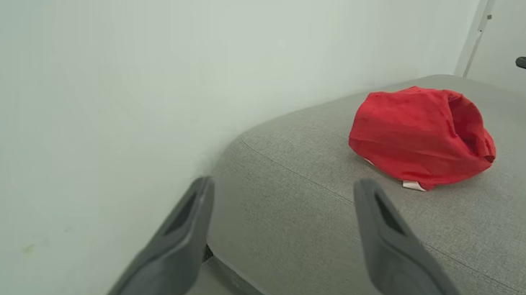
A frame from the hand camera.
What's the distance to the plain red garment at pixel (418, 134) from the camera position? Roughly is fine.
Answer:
17 in
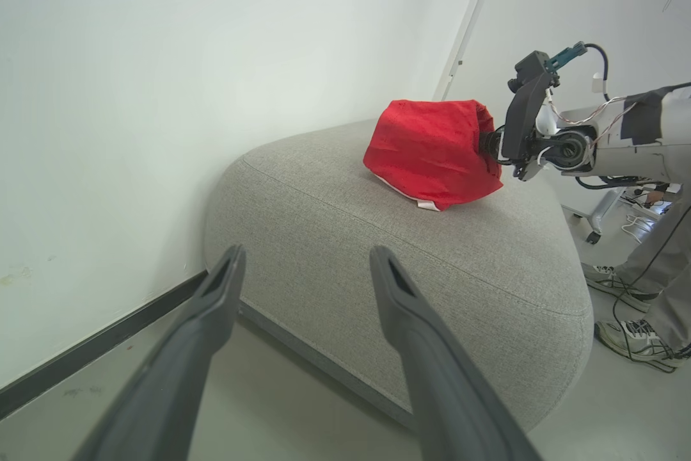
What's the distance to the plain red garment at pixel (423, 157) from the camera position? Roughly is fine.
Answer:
15 in
